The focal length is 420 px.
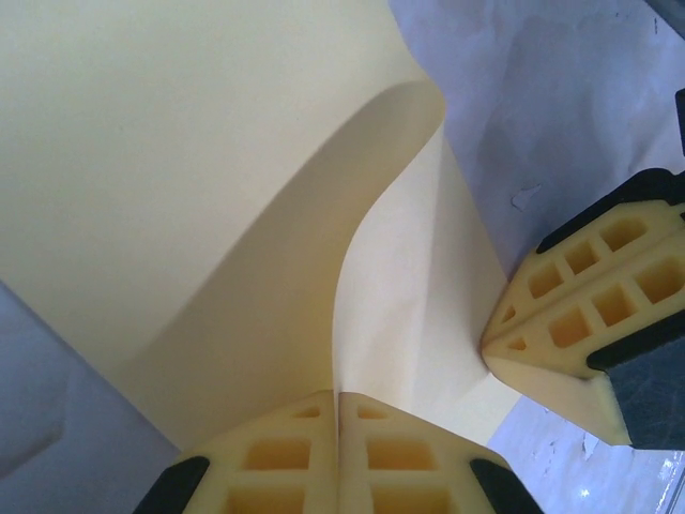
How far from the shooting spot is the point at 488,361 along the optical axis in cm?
12.9

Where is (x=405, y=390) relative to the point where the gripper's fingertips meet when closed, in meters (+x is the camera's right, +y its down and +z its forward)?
(0.018, 0.001, 0.022)

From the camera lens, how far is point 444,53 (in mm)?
114

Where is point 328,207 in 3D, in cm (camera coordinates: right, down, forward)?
(-0.2, -1.2, 9.8)

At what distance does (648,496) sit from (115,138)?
0.284 meters

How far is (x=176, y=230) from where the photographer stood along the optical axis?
0.264 feet

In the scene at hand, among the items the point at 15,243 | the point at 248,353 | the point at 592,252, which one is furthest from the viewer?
the point at 592,252

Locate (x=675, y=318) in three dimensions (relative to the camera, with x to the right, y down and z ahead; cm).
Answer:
(7.1, 1.2, 8.7)

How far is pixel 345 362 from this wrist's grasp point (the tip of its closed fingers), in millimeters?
14

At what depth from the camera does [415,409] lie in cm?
11.8

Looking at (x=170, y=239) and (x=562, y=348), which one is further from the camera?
(x=562, y=348)

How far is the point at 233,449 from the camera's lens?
0.067m

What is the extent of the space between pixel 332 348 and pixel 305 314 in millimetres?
12

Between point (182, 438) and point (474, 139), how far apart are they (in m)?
0.108

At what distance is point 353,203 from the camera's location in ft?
0.334

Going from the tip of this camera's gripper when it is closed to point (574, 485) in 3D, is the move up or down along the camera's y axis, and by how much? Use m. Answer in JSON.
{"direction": "down", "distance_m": 0.059}

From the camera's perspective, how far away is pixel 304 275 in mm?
96

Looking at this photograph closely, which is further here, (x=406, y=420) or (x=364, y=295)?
(x=364, y=295)

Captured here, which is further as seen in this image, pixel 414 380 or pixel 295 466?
pixel 414 380

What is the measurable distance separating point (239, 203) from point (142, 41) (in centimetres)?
3.3

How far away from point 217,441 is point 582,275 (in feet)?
0.327

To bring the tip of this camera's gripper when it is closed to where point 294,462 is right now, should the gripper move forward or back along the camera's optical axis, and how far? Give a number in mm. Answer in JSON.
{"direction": "back", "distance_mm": 21}

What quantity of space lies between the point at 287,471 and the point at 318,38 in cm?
8.6

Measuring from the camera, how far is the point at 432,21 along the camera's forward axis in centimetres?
11.0

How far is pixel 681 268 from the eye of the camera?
9.3 centimetres

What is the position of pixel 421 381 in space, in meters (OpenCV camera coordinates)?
(0.024, 0.034, 0.119)

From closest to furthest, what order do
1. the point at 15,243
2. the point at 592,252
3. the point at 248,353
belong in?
1. the point at 15,243
2. the point at 248,353
3. the point at 592,252
